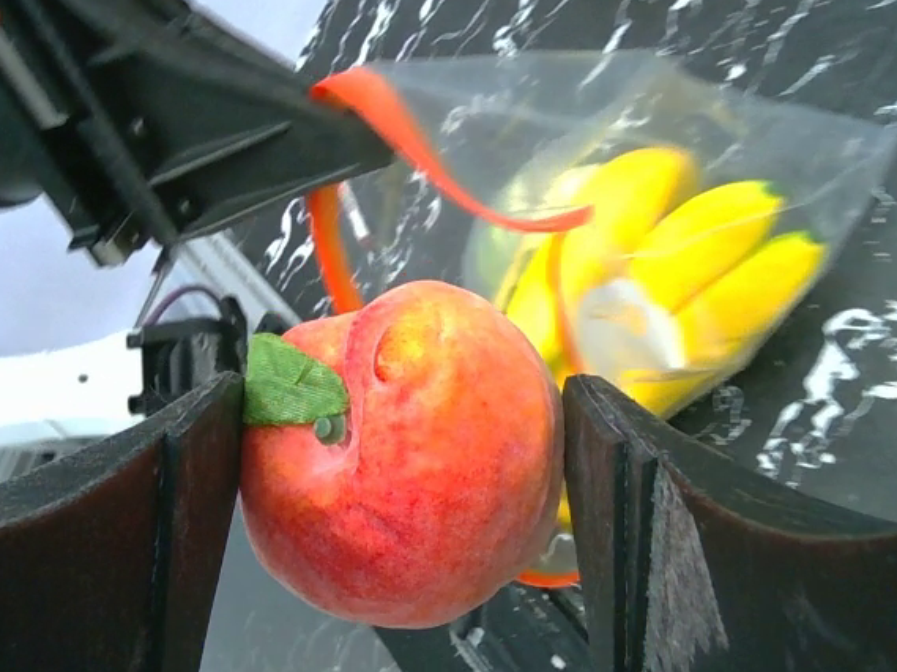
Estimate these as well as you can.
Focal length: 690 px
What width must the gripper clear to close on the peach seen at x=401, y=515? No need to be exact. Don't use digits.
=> Six centimetres.
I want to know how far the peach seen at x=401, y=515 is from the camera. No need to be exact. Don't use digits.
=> Twelve centimetres.
